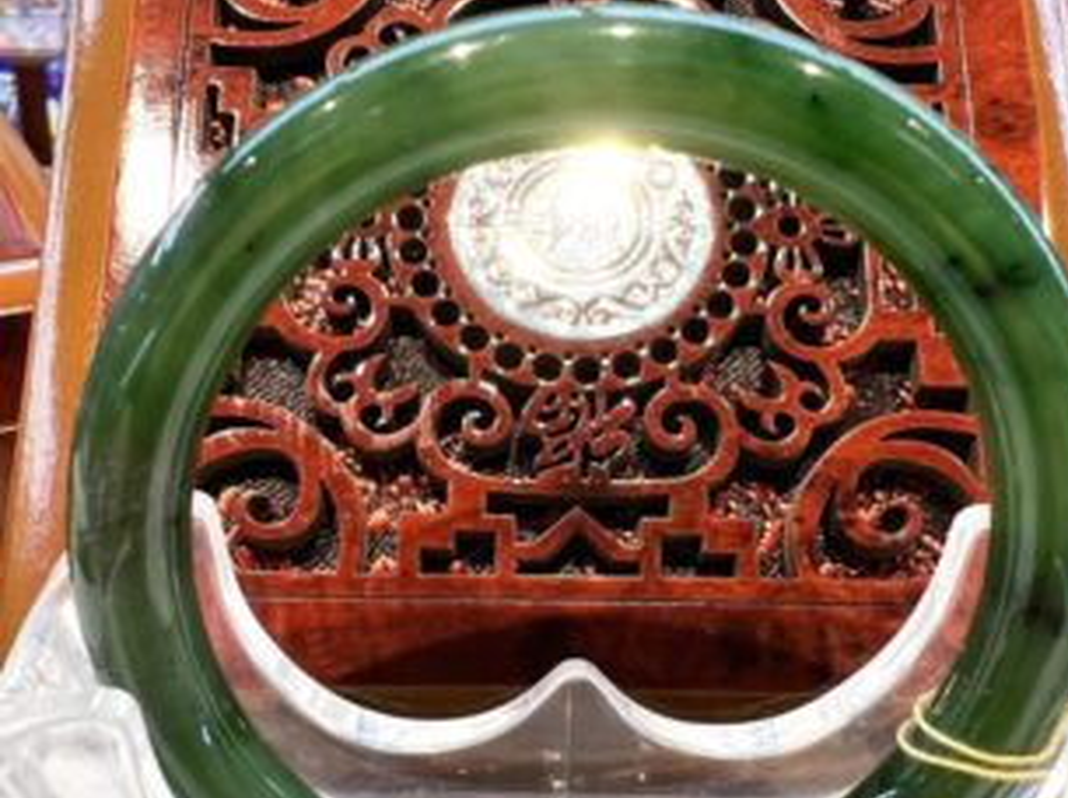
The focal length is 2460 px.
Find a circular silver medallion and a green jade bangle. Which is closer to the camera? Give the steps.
Circular silver medallion: at (583, 239), depth ≈ 23.9 cm
Green jade bangle: at (555, 110), depth ≈ 17.8 cm
Comparison: 17.8 < 23.9
Answer: green jade bangle
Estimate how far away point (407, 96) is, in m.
0.177
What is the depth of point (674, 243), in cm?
24.0
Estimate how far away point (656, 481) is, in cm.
23.7
